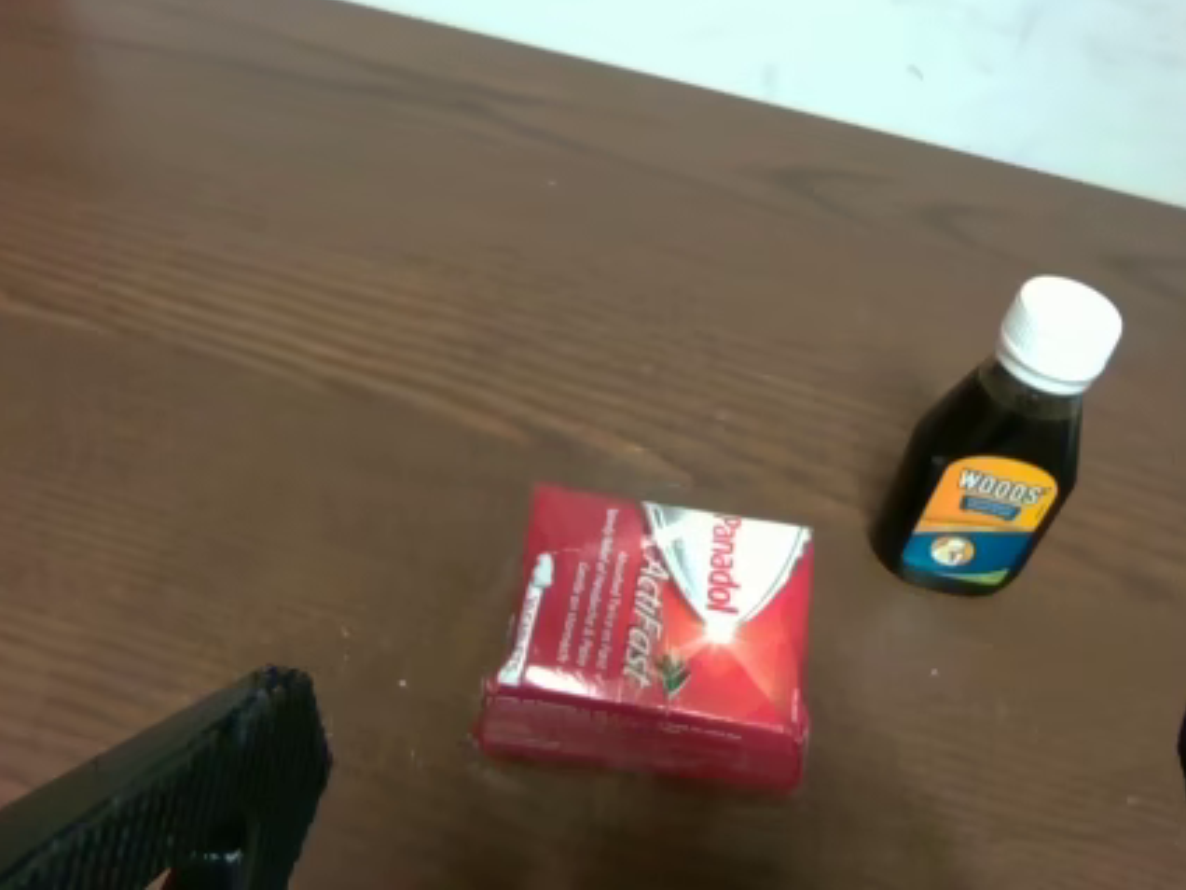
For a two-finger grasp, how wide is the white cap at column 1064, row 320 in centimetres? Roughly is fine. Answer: 3
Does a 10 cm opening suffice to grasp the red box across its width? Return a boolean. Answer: True
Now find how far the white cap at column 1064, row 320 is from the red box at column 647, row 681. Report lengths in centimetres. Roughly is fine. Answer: 15
